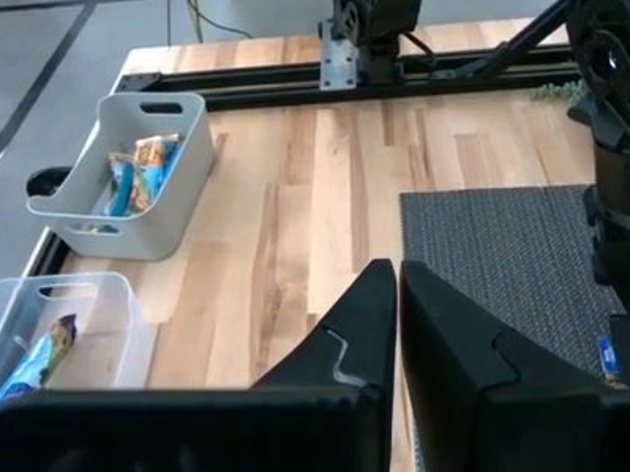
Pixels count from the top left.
What distance separates the white bin @ (139, 116) from the camera, in inches?
25.3 inches.
width check, the white bin @ (139, 116) vs 20 inches: is it wider
Return a boolean.
False
